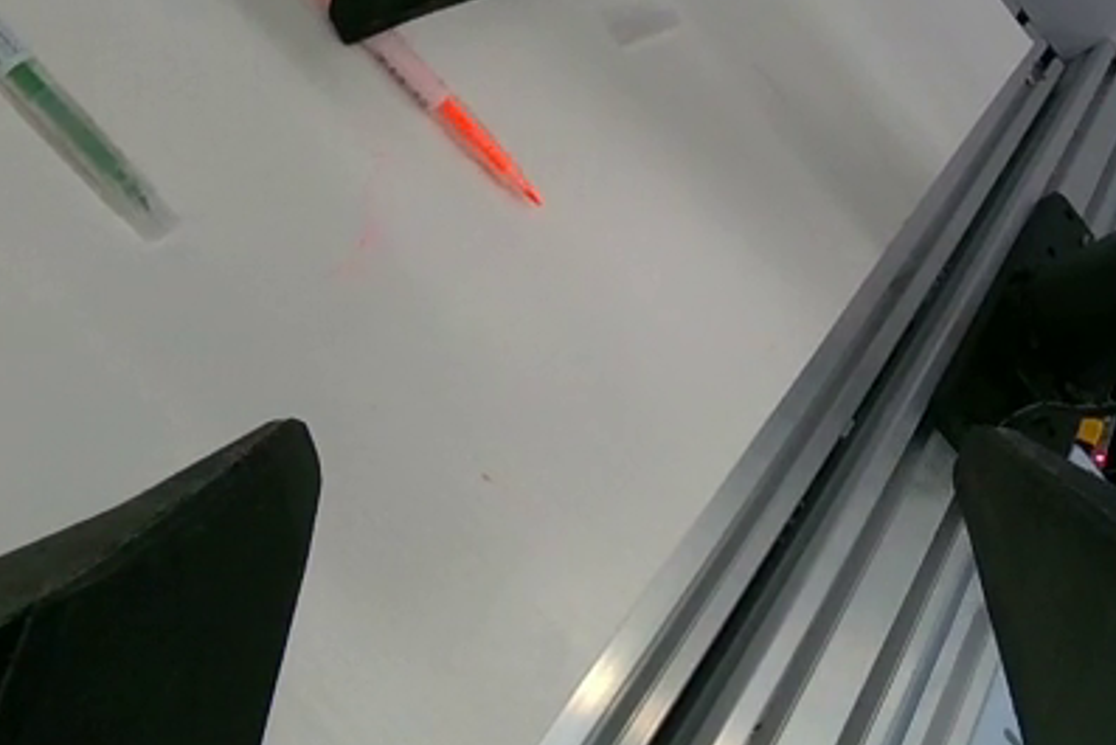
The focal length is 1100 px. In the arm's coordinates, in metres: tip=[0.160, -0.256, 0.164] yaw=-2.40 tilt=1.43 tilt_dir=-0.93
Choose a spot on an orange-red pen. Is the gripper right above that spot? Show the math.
Orange-red pen: at (392, 54)
Going straight down, the gripper lands at: (261, 667)
Gap right in the picture ≈ 0.004 m
Gap up in the picture ≈ 0.193 m
Picture right, in the arm's axes = (cos(yaw), sin(yaw)) = (cos(-2.40), sin(-2.40)) = (-0.737, -0.675)
Picture up, in the arm's axes = (-sin(yaw), cos(yaw)) = (0.675, -0.737)
Move = gap right × picture right + gap up × picture up = 0.004 × (-0.737, -0.675) + 0.193 × (0.675, -0.737) = (0.127, -0.145) m
New position = tip + move = (0.160, -0.256) + (0.127, -0.145) = (0.287, -0.401) m
Distance to move = √(0.127² + (-0.145)²) = 0.193 m
Lined up (within 0.02 m)? 0.193 ≥ 0.02, so no
